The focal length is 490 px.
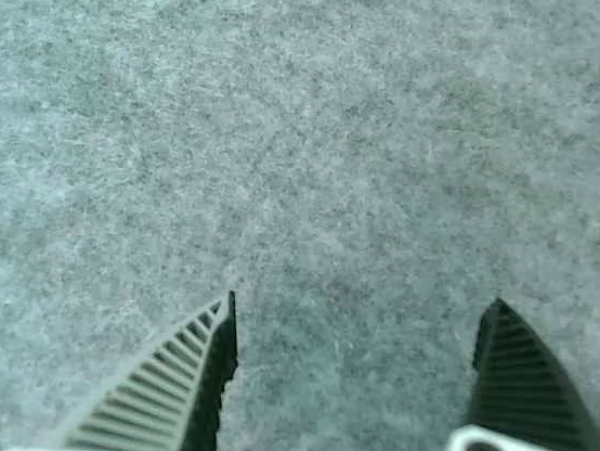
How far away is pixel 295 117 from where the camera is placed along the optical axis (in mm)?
168

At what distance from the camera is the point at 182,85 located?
16.5 centimetres

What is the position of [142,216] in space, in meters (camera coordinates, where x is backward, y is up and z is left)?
(-0.157, 0.003, 0.051)

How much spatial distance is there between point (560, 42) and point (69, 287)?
194 millimetres

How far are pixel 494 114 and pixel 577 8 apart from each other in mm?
58

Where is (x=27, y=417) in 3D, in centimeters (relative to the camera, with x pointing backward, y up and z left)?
(-14.3, -5.7, 8.0)

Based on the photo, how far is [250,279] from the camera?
15.8 centimetres

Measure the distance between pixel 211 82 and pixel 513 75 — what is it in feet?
0.36

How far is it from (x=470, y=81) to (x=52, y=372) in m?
0.17

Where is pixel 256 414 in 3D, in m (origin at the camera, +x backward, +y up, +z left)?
(-0.152, -0.058, 0.014)

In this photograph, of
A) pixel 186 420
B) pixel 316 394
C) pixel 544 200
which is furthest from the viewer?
pixel 544 200

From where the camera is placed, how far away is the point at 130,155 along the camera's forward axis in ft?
0.52

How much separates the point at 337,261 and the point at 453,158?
0.182 feet

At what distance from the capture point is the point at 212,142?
16.4cm

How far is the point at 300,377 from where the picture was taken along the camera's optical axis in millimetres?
155

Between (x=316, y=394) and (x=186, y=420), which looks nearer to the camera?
(x=186, y=420)

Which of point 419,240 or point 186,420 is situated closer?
point 186,420

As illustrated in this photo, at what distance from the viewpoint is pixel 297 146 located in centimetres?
16.7

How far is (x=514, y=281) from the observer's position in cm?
16.9

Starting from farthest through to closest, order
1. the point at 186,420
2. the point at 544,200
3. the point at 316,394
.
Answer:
the point at 544,200
the point at 316,394
the point at 186,420

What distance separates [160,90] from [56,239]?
59 mm

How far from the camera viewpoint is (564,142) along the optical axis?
180 millimetres
